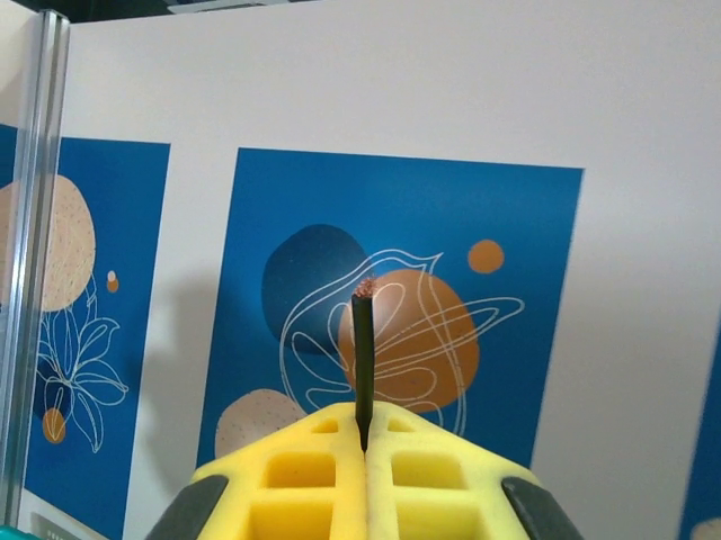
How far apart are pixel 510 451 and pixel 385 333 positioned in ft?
0.571

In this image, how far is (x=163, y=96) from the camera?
0.642 meters

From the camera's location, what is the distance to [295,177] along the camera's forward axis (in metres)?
0.549

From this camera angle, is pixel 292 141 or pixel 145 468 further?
pixel 145 468

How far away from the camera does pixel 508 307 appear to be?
44.3 cm

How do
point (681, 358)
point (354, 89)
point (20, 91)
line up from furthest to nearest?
point (20, 91)
point (354, 89)
point (681, 358)

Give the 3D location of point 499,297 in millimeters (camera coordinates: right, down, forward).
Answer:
(143, 28, 447)

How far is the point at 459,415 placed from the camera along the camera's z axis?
1.516 ft

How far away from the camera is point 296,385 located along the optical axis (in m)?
0.545

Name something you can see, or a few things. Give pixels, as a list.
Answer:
- black cable (363, 360)

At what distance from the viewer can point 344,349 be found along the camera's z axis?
518 mm

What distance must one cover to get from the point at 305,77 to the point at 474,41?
20.5cm

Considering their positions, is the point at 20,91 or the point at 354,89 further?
the point at 20,91

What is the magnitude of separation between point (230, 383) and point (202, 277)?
0.488ft

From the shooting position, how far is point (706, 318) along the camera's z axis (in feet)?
1.231

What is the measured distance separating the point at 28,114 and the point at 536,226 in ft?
2.576

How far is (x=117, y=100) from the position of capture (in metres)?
0.681

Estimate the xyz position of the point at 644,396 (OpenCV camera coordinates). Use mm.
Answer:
(257, 114, 393)
